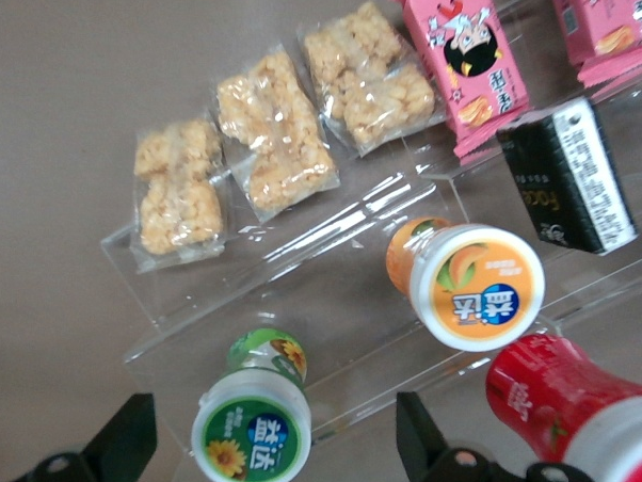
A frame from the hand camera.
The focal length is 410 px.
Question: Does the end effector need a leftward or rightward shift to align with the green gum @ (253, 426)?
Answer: Left

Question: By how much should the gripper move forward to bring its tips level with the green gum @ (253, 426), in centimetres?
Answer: 2.6 cm

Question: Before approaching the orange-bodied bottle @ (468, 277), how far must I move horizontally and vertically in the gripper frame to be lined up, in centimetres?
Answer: Right 7.9 cm / up 4.1 cm

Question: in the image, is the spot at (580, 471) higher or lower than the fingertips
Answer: Lower

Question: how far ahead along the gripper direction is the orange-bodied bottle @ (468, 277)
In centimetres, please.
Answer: 2.5 cm

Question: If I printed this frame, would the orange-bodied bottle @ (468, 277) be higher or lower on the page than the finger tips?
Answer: Higher

